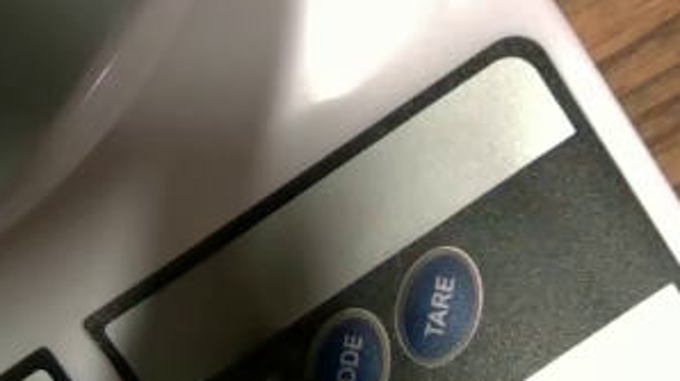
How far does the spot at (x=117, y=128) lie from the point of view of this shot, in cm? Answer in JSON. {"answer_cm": 9.2}
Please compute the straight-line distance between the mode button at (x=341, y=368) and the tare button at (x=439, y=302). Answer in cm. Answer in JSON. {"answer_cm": 1.5}
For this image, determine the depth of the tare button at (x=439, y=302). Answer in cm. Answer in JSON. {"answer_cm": 9.9}
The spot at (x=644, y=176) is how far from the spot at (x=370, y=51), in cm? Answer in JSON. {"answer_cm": 3.9}
